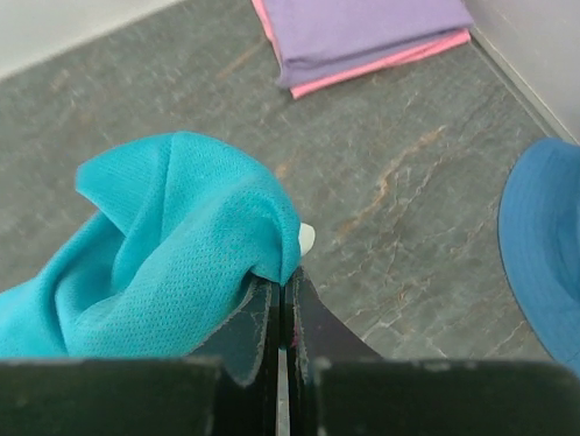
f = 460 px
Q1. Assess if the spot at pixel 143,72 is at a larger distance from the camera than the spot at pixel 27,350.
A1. yes

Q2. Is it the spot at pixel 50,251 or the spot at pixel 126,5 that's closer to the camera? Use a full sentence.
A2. Between the spot at pixel 50,251 and the spot at pixel 126,5, the lens is nearest to the spot at pixel 50,251.

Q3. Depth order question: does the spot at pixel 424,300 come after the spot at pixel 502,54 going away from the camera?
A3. no

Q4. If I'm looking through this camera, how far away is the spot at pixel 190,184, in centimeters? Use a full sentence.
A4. Looking through the camera, the spot at pixel 190,184 is about 16.7 cm away.

